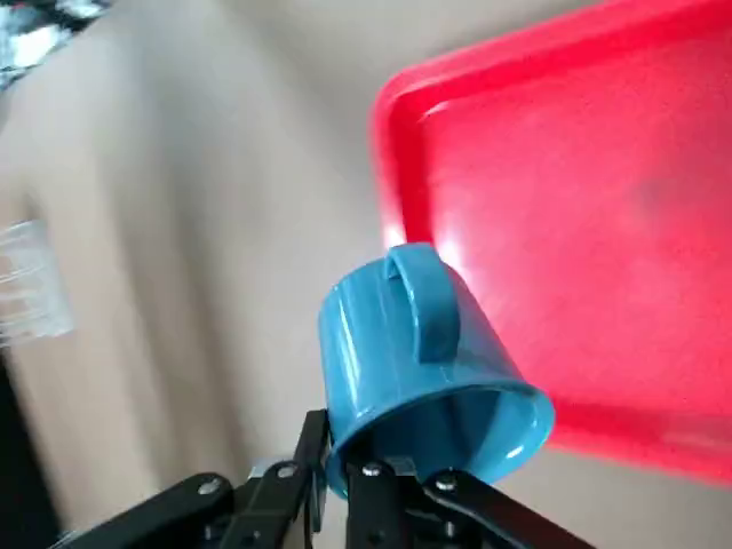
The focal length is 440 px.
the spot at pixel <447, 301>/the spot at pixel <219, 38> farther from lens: the spot at pixel <219, 38>
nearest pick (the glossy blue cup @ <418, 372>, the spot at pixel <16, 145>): the glossy blue cup @ <418, 372>
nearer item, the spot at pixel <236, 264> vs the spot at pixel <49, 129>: the spot at pixel <236, 264>
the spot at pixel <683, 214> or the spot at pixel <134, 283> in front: the spot at pixel <683, 214>
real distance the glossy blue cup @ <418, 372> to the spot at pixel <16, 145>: 0.975 m
